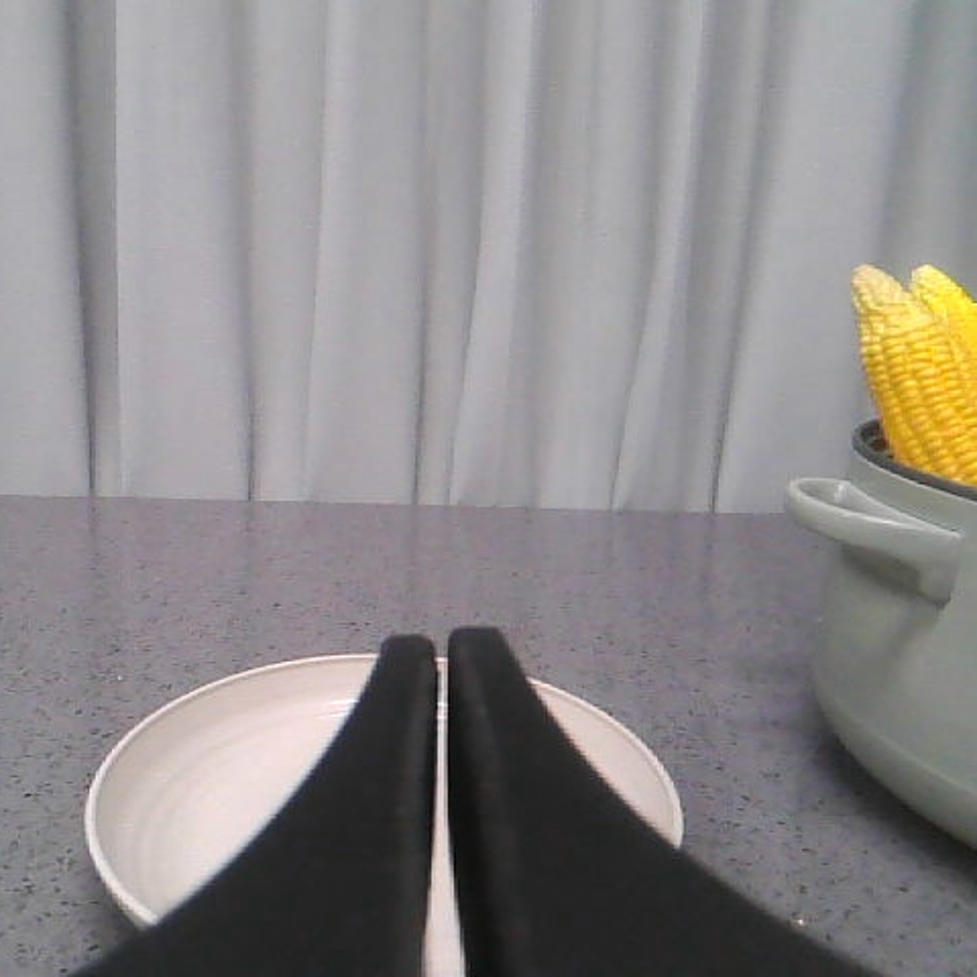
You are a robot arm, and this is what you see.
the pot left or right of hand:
Right
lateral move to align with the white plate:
Left by 8.4 centimeters
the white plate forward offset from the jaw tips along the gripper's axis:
20.3 centimeters
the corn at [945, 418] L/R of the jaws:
Right
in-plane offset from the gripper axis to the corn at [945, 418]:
Right by 19.8 centimeters, down by 6.2 centimeters
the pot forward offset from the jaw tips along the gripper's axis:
18.4 centimeters
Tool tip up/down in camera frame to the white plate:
Down
